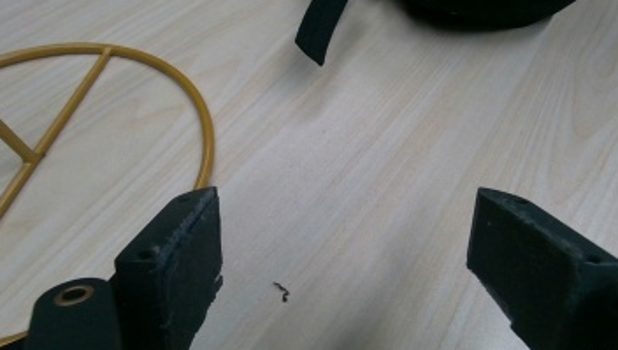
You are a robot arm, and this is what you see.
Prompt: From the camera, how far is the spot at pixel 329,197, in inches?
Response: 6.4

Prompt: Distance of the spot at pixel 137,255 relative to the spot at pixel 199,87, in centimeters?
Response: 14.7

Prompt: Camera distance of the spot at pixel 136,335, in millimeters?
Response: 68

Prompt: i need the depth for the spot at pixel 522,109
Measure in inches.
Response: 7.5

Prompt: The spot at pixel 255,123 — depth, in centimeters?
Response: 18.5

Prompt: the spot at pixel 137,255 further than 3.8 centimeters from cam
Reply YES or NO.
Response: YES

